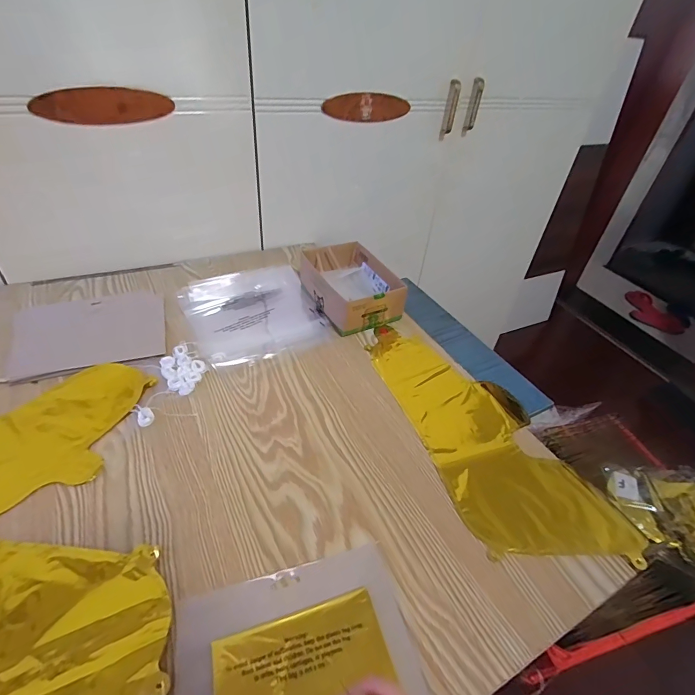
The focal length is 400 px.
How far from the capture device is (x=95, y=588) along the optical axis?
0.357 metres

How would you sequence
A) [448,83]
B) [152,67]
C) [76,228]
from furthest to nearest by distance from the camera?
[448,83] → [76,228] → [152,67]

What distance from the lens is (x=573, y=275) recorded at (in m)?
2.296

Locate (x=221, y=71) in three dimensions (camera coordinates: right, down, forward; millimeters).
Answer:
(-207, -454, 652)

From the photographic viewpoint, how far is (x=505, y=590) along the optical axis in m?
0.391

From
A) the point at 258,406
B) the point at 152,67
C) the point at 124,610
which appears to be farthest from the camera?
the point at 152,67

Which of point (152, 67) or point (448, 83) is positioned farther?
point (448, 83)

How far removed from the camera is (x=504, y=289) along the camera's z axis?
4.813ft

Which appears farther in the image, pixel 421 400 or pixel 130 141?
pixel 130 141

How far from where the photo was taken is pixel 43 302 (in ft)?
2.171

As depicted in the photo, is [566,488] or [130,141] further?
[130,141]

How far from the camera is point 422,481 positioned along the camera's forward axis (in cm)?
47.6

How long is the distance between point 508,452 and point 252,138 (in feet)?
2.270

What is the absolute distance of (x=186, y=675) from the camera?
0.318 meters

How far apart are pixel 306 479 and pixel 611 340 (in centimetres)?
225.6

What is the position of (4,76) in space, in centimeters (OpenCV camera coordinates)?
(-47.7, -37.7, 55.1)

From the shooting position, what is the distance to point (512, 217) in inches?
50.09

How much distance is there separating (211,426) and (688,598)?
30.31 inches

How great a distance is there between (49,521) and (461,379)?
534 millimetres

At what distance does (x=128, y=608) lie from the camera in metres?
0.346

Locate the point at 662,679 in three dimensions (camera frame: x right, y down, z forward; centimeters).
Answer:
(101.1, 106.8, 127.3)

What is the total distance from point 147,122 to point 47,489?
55.8cm

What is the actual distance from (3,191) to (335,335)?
562 mm
